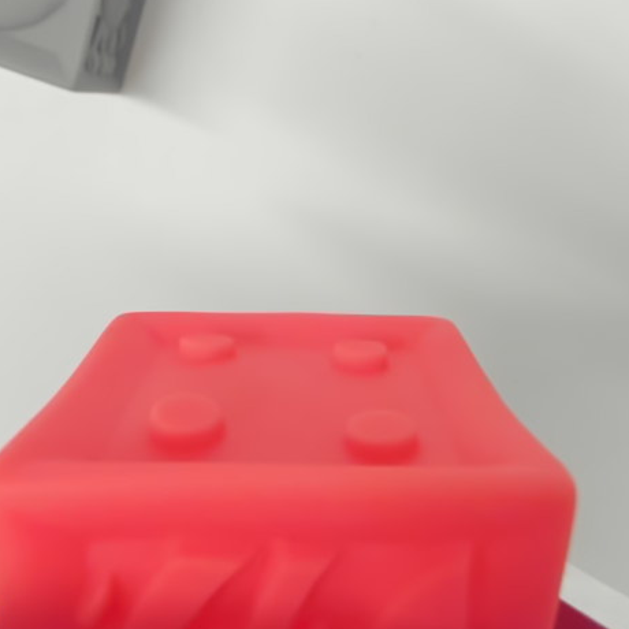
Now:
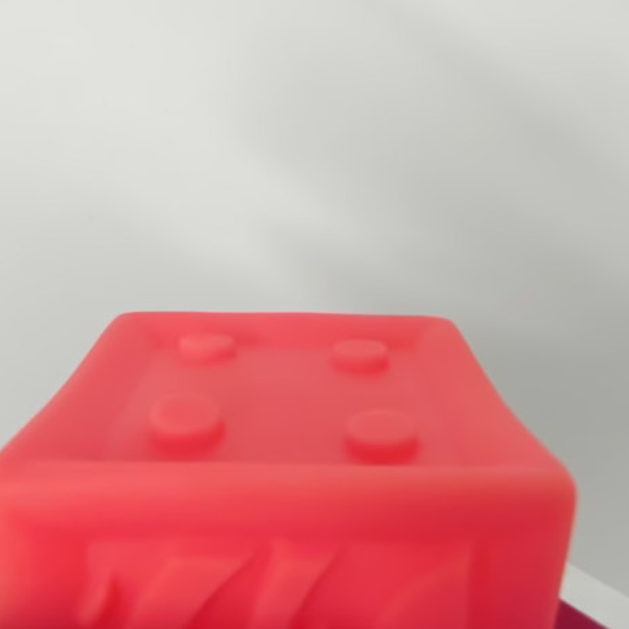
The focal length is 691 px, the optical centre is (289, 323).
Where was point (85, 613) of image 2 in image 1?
moved
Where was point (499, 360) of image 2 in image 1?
[552, 422]
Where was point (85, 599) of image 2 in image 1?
moved
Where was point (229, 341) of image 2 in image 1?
moved
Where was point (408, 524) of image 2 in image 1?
moved
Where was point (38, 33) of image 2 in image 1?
[127, 195]
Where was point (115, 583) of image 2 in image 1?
moved
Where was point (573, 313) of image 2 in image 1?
[614, 376]
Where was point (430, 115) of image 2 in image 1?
[468, 223]
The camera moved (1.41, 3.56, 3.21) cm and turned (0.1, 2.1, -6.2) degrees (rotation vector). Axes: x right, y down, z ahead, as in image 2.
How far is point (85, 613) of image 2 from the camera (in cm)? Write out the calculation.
Same point in image 1: it moved, so can't triangulate
Depth by eye ≈ 7.0 cm
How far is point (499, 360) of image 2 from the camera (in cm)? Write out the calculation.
Same point in image 1: (552, 422)
Lens distortion: small
Without the rotation = (552, 422) rotated by (-0.1, -2.1, 6.2) degrees = (511, 448)
Disparity in y = 448 - 360 = 88 px
Pixels from centre = 448 - 323 = 125 px
Depth = (focal length × move down - pixels from centre × move ahead) / disparity = (691 × 3.56 - 125 × 3.21) / 88 = (2459.96 - 401.25) / 88 = 2058.71 / 88 = 23.4 cm
